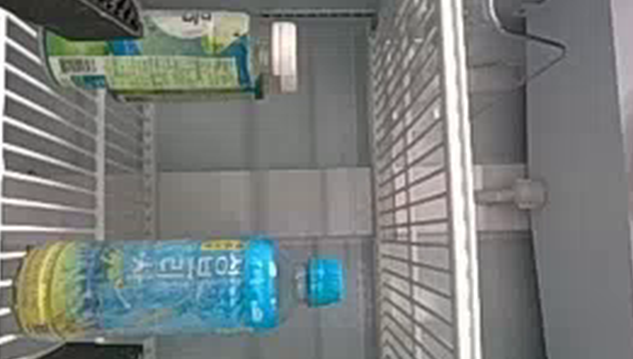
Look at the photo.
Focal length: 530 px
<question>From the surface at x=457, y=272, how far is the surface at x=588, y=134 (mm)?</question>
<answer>About 306 millimeters</answer>
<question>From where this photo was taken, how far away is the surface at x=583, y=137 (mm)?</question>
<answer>About 533 millimeters</answer>
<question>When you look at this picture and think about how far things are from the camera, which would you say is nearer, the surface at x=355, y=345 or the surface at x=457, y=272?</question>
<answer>The surface at x=457, y=272</answer>
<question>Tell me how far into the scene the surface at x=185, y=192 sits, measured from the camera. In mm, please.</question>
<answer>About 650 millimeters</answer>
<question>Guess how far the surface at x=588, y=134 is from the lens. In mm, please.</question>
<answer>About 523 millimeters</answer>
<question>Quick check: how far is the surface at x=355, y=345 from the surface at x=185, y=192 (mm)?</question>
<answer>About 286 millimeters</answer>
